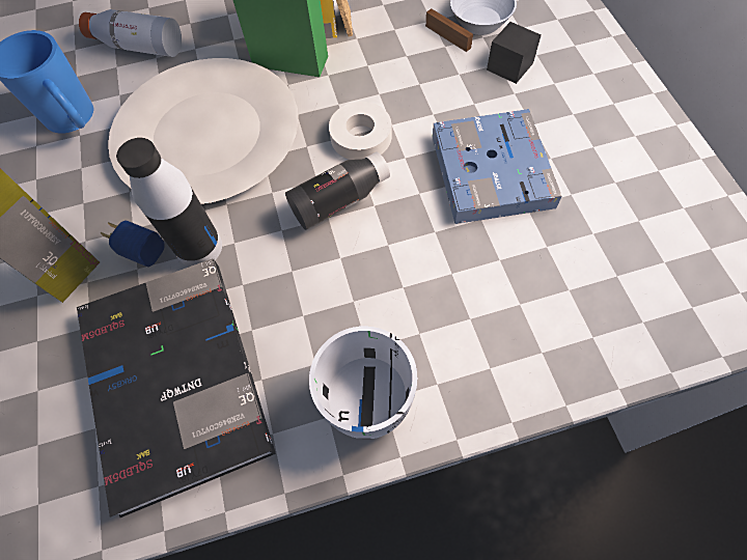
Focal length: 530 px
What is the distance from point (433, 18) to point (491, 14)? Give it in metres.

0.08

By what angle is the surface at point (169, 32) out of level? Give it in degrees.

90

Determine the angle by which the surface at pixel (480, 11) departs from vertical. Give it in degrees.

89

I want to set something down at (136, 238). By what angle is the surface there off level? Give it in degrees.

0

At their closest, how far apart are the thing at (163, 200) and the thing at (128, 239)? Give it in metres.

0.01

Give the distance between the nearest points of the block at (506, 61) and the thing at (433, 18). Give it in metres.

0.04

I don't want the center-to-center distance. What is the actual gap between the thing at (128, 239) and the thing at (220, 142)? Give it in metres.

0.04

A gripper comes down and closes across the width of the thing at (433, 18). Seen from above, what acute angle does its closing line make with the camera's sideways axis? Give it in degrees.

40

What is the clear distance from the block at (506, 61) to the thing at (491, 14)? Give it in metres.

0.02

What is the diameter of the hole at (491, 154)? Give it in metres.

0.01

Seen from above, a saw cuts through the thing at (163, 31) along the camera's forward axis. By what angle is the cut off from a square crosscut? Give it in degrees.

14

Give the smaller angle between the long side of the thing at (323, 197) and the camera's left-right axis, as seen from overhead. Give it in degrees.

32

